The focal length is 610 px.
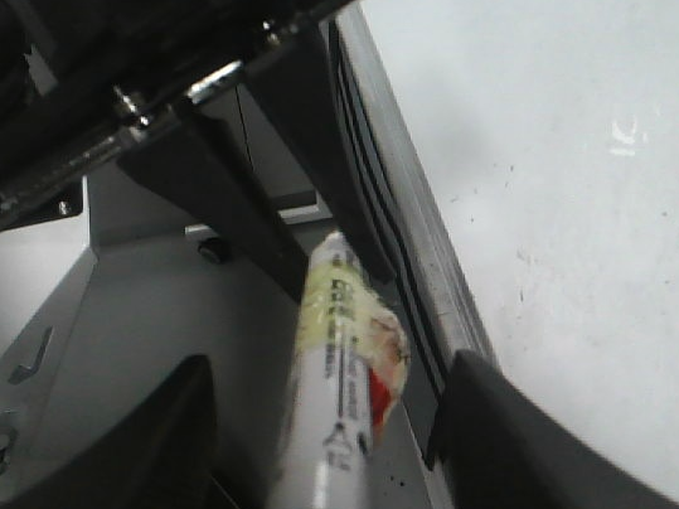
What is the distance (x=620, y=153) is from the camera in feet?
0.78

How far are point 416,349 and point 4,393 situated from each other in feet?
1.04

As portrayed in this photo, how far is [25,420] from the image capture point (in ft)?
1.58

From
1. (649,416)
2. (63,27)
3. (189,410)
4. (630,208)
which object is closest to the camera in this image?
(189,410)

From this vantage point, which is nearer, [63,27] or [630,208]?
[63,27]

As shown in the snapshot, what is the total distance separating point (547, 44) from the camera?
0.28 metres

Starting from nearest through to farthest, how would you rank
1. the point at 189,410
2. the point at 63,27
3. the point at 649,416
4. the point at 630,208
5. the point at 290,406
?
the point at 189,410 < the point at 290,406 < the point at 63,27 < the point at 649,416 < the point at 630,208

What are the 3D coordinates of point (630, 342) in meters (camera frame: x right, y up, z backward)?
(0.102, -0.031, -0.220)

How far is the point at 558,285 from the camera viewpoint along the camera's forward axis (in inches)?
9.61

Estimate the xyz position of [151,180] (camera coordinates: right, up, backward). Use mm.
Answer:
(-47, 19, -156)

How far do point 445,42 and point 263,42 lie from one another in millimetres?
201

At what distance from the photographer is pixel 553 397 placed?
0.773 feet

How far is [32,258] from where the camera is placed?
42.2 cm

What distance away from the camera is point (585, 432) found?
224 millimetres

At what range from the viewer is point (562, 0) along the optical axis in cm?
27.6

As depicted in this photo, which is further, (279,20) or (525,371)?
(525,371)

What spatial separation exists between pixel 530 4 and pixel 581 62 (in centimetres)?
4.7

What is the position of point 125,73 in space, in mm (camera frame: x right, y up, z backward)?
(-51, 43, -147)

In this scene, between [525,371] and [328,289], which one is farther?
[525,371]

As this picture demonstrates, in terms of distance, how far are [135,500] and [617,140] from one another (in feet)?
0.74

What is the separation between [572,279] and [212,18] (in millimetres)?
168

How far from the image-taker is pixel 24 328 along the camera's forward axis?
0.42 metres
